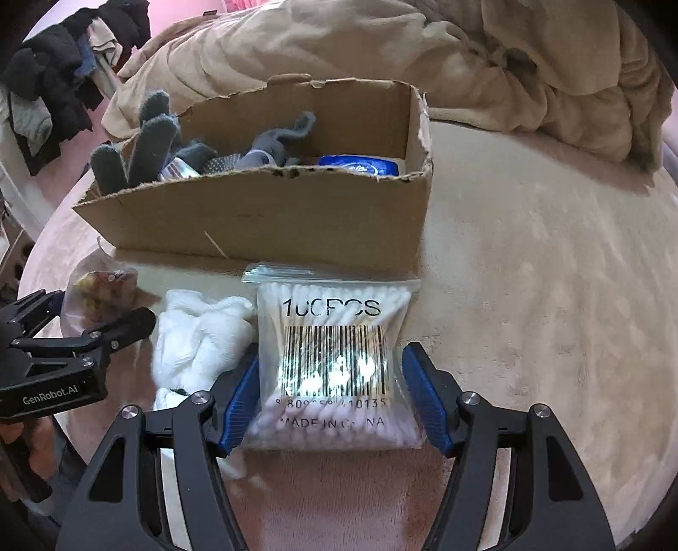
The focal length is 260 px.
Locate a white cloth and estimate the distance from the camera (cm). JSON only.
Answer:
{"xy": [199, 335], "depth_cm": 9.8}

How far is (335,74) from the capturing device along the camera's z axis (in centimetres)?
23.5

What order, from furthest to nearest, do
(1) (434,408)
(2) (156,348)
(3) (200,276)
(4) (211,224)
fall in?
(3) (200,276) > (4) (211,224) > (2) (156,348) > (1) (434,408)

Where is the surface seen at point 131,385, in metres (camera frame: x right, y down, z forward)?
(-0.131, 0.069, 0.120)

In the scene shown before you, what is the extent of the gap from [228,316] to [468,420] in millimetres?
98

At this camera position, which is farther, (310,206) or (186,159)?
(186,159)

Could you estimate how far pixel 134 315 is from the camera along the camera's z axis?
0.400 ft

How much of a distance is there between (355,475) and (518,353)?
0.098 meters

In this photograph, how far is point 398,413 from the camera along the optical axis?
0.308 ft

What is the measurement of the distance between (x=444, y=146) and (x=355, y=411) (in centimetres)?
23.7

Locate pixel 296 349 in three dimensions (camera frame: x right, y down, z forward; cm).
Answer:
(-1.6, 3.0, 10.4)

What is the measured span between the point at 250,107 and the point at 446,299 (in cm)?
20.4

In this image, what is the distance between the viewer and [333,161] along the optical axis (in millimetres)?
162

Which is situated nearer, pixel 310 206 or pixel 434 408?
pixel 434 408

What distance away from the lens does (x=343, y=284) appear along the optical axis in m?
0.125

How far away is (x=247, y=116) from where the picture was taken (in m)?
0.181

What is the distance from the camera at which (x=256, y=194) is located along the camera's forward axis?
3.87 inches

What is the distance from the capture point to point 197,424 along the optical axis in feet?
0.200

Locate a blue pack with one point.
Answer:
[360, 165]
